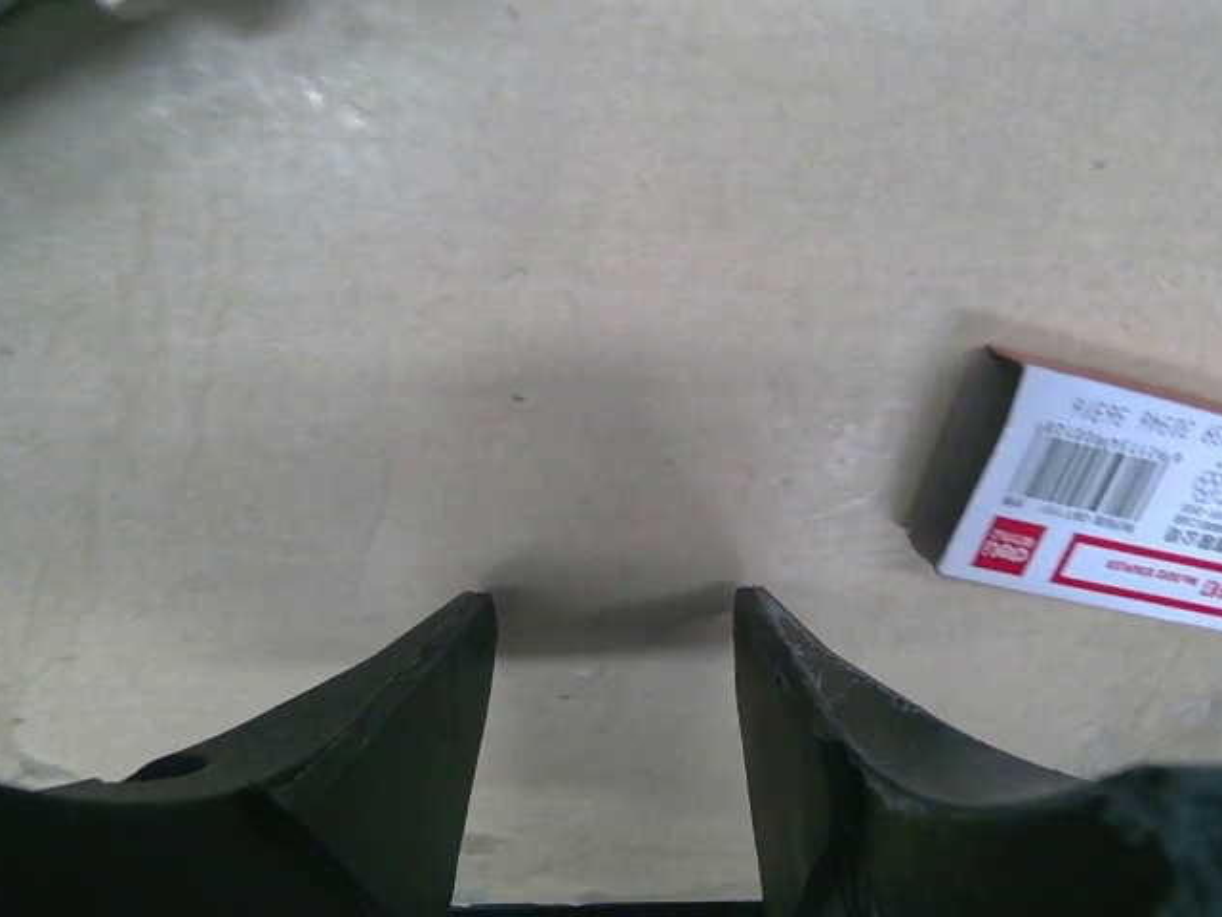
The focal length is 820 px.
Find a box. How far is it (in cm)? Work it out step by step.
Position in the image: (1131, 497)
Edges: (1114, 609), (1168, 392)
Size in the image = sqrt((1168 - 1114)^2 + (609 - 392)^2) = 224 px
Real size: about 3.9 cm
Depth = focal length * real size / size in the image = 820 * 3.9 / 224 = 14.3 cm
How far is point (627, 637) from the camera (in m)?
0.158
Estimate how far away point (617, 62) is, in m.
0.121
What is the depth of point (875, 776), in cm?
6.5
